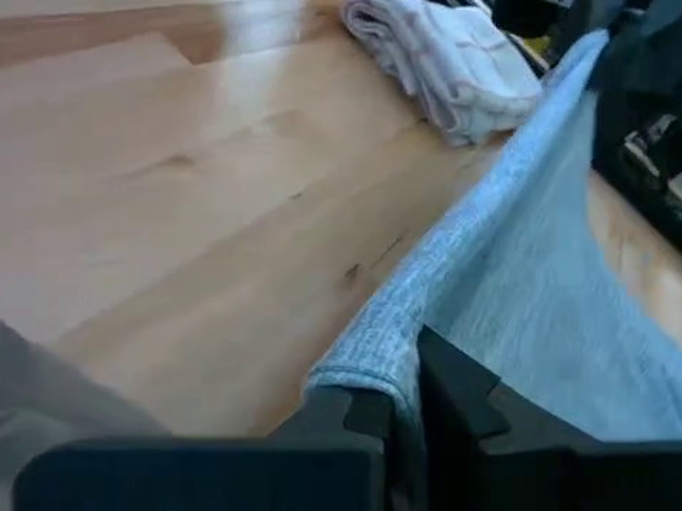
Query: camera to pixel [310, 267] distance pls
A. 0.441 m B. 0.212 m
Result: B.
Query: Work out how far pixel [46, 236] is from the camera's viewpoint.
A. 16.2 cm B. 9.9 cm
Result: A.
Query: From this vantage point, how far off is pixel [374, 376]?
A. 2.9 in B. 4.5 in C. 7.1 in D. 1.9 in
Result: A.
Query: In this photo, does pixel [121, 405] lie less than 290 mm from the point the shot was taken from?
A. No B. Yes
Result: B.
